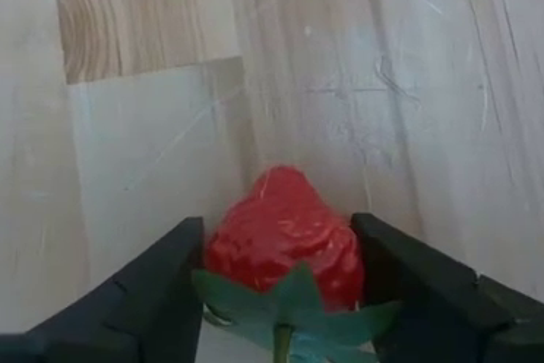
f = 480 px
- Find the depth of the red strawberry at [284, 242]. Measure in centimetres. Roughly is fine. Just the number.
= 9
